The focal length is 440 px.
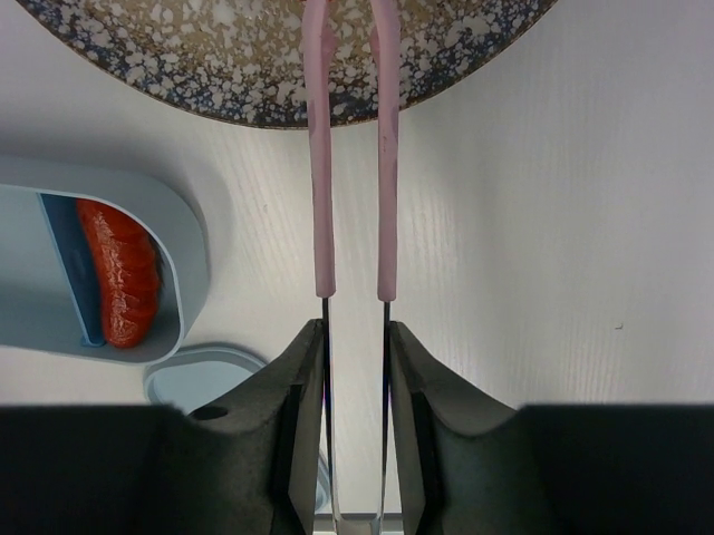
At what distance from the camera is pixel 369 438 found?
32.0 cm

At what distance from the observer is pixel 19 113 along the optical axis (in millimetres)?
213

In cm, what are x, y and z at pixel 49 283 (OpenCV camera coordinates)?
(-19.1, 0.7, 26.5)

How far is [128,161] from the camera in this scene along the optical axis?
0.22m

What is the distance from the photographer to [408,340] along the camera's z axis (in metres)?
0.12

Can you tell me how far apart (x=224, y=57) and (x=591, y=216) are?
0.19 metres

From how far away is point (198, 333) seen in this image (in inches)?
11.07

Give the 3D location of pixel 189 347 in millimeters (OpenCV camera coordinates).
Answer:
(-114, 50, 288)

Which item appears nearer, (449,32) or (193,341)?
(449,32)

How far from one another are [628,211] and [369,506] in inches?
11.89

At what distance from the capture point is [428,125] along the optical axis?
0.20 m

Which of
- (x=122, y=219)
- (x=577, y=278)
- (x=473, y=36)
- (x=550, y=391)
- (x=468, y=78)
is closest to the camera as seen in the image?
(x=473, y=36)

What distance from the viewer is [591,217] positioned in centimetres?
21.7

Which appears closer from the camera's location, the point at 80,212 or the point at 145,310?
the point at 80,212

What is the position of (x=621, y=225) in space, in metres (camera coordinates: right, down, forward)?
(0.131, -0.023, 0.217)

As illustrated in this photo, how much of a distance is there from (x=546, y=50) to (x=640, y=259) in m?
0.12

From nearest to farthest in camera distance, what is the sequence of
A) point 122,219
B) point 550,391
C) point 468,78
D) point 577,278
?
point 468,78, point 122,219, point 577,278, point 550,391

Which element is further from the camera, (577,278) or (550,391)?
(550,391)

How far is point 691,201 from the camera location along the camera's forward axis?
0.21 meters

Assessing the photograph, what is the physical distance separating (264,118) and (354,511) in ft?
1.08

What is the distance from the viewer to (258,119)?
7.30 inches

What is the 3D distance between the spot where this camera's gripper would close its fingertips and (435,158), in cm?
10.1

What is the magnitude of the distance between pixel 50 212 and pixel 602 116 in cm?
25.7

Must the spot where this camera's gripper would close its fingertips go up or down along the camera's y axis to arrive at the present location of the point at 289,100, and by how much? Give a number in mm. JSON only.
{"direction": "up", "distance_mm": 92}

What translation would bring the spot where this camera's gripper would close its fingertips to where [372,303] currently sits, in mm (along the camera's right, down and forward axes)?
(8, -1, 107)

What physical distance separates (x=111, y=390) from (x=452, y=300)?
25.5cm

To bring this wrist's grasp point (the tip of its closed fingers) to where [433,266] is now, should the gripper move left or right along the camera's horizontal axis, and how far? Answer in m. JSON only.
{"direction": "right", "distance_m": 0.041}
